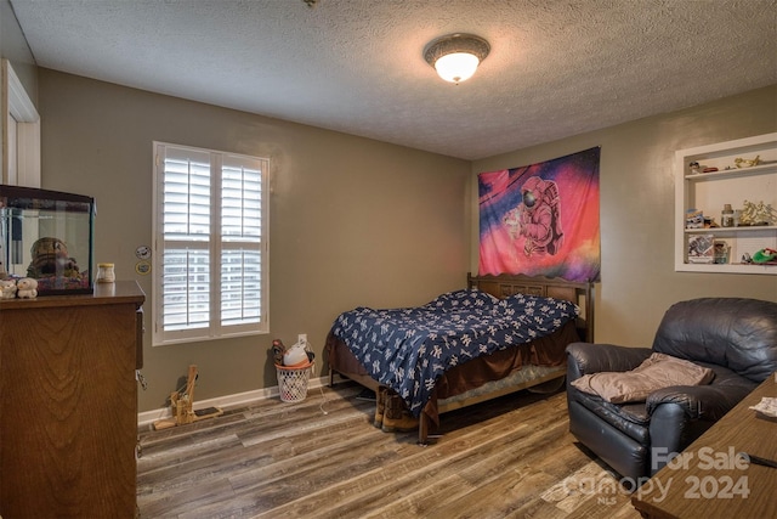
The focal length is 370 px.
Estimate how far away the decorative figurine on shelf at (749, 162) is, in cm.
281.4
